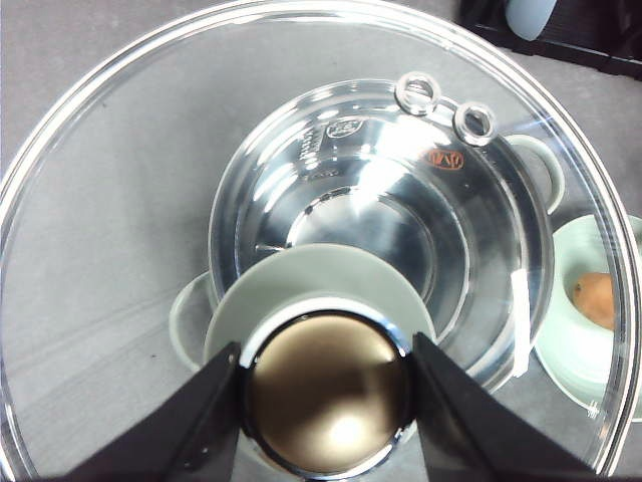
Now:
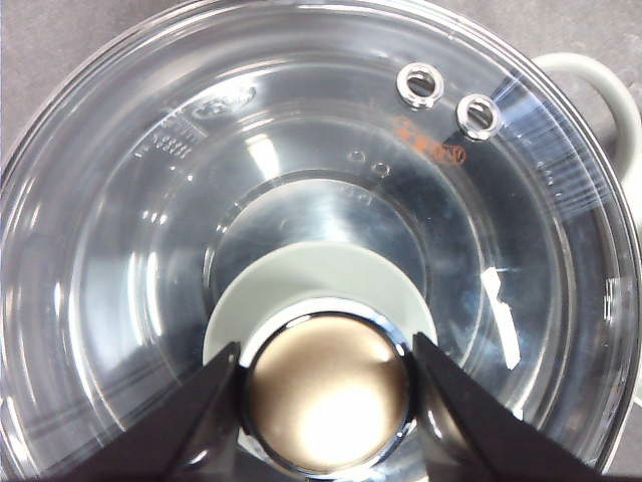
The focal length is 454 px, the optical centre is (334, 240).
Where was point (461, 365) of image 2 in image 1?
[454, 321]
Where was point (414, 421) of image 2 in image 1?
moved
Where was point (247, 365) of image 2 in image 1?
moved
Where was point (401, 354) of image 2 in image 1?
moved
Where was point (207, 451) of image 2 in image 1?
on the gripper
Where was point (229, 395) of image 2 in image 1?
on the gripper
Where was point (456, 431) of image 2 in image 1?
on the gripper
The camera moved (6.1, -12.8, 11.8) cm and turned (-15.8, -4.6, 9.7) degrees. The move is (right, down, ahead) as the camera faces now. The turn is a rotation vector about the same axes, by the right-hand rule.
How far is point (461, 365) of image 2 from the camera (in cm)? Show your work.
Same point in image 1: (454, 321)
Lens distortion: small
Without the rotation = (454, 321) rotated by (15.8, 4.6, -9.7) degrees = (495, 171)
Parallax in y = 171 - 365 = -194 px
Pixels from centre = 171 - 240 = -69 px
Depth = (focal length * move down - pixels from centre * move ahead) / parallax = (454 * (-12.8) - (-69) * 11.8) / (-194) = (-5811.2 - (-814.2)) / (-194) = -4997 / (-194) = 25.8 cm
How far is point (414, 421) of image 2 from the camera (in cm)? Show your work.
Same point in image 1: it moved, so can't triangulate
Depth ~ 11.9 cm
